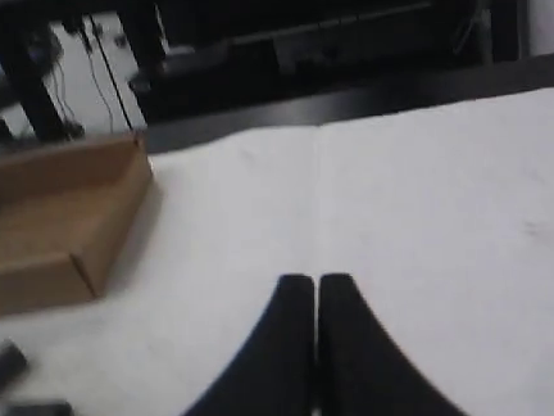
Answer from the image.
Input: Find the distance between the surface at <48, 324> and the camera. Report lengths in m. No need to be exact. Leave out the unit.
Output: 0.43
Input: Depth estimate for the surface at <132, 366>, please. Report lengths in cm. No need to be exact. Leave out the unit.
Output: 38
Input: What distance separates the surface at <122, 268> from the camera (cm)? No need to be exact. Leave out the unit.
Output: 46
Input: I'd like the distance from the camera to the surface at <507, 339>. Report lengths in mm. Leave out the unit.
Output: 323
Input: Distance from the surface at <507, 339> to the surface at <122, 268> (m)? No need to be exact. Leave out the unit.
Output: 0.26
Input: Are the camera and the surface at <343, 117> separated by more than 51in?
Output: No
